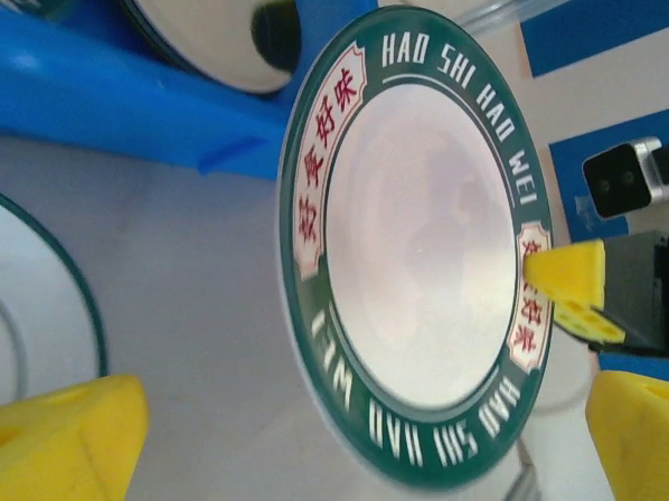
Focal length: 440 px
Please report the left/right offset of the plate seen at (x=414, y=209) from the gripper. Answer in centimeters. Right by 2.1 cm.
How far does the hand have to reach forward to get level with the plate seen at (x=414, y=209)? Answer in centimeters. 9.8 cm.
In the wrist cam view, is the plate seen at (x=414, y=209) up or down from where the gripper points, and by how much? Answer in centimeters. Up by 0.2 cm.
